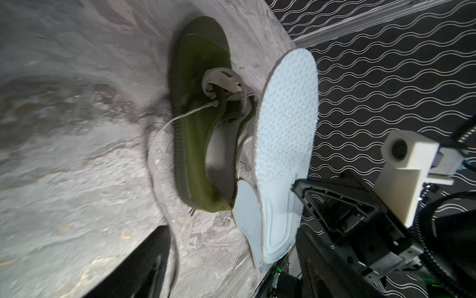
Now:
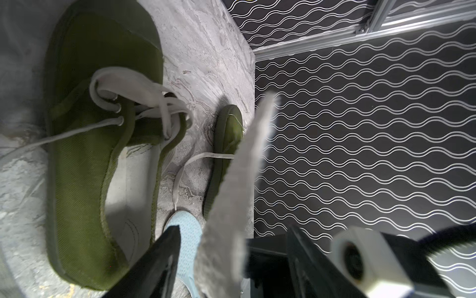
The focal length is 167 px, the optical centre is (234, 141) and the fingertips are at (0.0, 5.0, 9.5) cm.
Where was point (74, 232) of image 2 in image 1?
[193, 173]
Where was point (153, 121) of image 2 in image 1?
[233, 103]
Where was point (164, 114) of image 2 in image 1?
[243, 97]
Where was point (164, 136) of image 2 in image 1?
[241, 113]
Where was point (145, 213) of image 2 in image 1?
[228, 169]
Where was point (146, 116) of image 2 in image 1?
[230, 99]
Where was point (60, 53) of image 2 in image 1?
[182, 63]
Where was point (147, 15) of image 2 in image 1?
[220, 27]
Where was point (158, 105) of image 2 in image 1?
[239, 91]
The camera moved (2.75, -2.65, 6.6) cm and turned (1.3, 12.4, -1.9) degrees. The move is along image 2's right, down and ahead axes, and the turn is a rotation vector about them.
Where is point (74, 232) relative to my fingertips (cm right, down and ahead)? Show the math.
Match in image 1: (193, 173)
Lens distortion: small
Without the rotation = (193, 173) rotated by (-1.3, -12.4, 1.9) degrees = (150, 178)
Shift in x = 150 - 74 = 76 px
Pixels from centre = 150 - 234 = -84 px
Depth = (focal length × move right - pixels from centre × move ahead) / shift = (167 × 2.75 - (-84) × 6.6) / 76 = (459.25 - (-554.4)) / 76 = 1013.65 / 76 = 13.3 cm
Right of the camera ≈ -12.8 cm
Down from the camera ≈ 6.8 cm
Offset = (right, down, depth) - fingertips = (-12.8, 6.8, 13.3) - (0.0, 5.0, 9.5) = (-12.8, 1.8, 3.8) cm
Between the fingers? no
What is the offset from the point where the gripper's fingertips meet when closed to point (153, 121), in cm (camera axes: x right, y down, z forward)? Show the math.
Match in image 1: (233, 103)
Lens distortion: small
Without the rotation = (233, 103) rotated by (-1.3, -12.4, 1.9) degrees = (198, 105)
Shift in x = 198 - 153 = 45 px
Pixels from centre = 198 - 234 = -36 px
Depth = (focal length × move right - pixels from centre × move ahead) / shift = (167 × 2.75 - (-36) × 6.6) / 45 = (459.25 - (-237.6)) / 45 = 696.85 / 45 = 15.5 cm
Right of the camera ≈ -7.5 cm
Down from the camera ≈ -1.7 cm
Offset = (right, down, depth) - fingertips = (-7.5, -1.7, 15.5) - (0.0, 5.0, 9.5) = (-7.5, -6.7, 6.0) cm
Between the fingers? no
